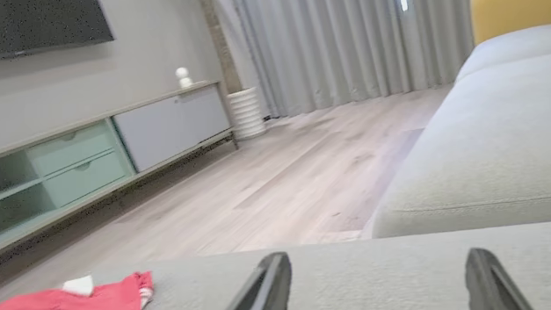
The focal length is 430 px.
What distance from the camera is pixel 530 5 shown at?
2330mm

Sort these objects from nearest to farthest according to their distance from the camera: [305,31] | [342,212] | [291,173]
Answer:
[342,212] → [291,173] → [305,31]

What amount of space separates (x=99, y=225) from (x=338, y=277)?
226.4cm

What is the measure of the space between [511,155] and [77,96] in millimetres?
2650

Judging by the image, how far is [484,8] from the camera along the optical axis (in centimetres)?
250.2

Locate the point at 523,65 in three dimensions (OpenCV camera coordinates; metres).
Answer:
(0.717, -0.273, 1.202)

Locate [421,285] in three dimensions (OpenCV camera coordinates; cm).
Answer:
(11.0, 9.9, 30.9)

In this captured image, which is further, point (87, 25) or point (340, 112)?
point (340, 112)

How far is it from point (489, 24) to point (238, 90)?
1.937 meters

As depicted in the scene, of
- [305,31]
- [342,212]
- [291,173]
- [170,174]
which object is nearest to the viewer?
[342,212]

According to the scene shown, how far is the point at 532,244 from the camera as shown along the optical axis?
322 millimetres

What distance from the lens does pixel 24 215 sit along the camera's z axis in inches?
88.16

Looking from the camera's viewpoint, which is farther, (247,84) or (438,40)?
(247,84)

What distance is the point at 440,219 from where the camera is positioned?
0.545 metres

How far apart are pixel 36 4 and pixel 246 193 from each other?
4.778 ft

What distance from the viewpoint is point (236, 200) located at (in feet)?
6.800

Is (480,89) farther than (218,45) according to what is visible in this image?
No

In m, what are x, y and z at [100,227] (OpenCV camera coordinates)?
(-0.864, 0.378, 2.376)

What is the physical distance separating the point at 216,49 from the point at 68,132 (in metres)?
1.620

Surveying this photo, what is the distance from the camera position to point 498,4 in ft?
8.015

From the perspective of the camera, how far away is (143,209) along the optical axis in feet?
8.104

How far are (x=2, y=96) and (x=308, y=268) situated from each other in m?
2.442

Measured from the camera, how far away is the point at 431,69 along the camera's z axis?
11.582 ft
